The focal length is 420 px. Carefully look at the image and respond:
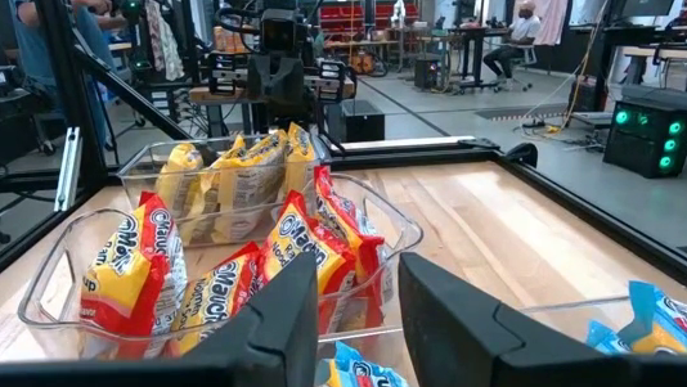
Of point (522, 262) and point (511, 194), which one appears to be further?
point (511, 194)

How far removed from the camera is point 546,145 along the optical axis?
3.928 metres

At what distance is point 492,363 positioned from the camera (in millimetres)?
62

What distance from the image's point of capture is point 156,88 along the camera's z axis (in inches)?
83.98

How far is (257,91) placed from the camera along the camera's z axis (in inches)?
21.57

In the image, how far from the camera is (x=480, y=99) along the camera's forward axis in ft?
16.159

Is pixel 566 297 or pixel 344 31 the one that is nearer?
pixel 566 297

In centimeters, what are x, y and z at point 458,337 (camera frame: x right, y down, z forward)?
(2.0, 2.5, 7.2)

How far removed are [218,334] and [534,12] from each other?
17.450 feet

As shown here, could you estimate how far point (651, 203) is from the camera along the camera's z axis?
8.817ft

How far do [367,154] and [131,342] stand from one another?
0.608 m

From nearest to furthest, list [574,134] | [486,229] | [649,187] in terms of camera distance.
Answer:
[486,229], [649,187], [574,134]

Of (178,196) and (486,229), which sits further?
(486,229)

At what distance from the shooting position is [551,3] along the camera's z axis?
438.2 centimetres

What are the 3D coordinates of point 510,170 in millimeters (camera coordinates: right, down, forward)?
(281, -39, 726)

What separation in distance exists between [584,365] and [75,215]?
2.354ft

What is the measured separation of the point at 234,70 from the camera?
57.5 centimetres

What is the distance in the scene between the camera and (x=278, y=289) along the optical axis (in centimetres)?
8.1

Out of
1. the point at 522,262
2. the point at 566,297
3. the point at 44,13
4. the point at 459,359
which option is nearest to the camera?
the point at 459,359

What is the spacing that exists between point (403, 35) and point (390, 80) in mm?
577

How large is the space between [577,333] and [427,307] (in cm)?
33.0

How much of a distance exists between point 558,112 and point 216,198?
4.801 meters

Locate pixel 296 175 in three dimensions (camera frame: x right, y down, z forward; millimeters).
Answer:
(-56, -21, 495)
